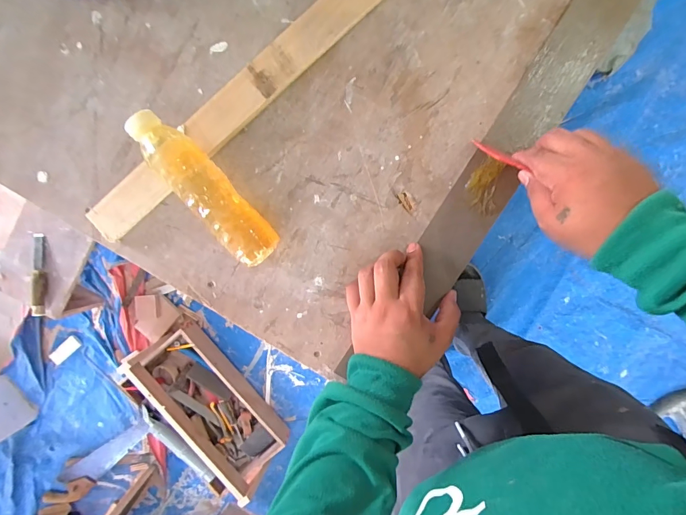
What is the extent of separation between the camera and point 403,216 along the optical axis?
419 mm

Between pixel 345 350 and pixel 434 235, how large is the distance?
0.164 metres

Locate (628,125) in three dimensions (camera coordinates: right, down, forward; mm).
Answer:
(861, -399, 1140)

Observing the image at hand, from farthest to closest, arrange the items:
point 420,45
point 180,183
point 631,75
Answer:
1. point 631,75
2. point 420,45
3. point 180,183

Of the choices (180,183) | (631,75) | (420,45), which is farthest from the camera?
(631,75)

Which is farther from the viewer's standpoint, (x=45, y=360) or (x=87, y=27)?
(x=45, y=360)

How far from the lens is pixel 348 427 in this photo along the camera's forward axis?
0.340 metres

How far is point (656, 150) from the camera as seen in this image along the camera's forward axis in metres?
1.152

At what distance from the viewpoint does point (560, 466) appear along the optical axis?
11.03 inches

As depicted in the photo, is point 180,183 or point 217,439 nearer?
point 180,183

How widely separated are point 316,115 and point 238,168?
103 millimetres

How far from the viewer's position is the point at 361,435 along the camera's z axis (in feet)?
1.101

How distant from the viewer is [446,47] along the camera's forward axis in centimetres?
40.4

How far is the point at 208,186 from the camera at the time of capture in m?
0.369

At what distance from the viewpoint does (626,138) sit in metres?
1.138

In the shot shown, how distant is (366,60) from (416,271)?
23.2 centimetres

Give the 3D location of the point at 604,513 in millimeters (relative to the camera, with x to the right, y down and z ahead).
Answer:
(154, 150, 222)

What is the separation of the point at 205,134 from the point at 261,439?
105.9cm

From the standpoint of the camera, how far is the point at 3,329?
4.044ft

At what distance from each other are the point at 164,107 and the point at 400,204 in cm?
28.0

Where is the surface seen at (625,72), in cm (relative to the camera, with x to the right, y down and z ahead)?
(84.9, -55.5, 113.7)

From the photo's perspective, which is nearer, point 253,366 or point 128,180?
point 128,180

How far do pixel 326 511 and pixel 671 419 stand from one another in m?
1.376
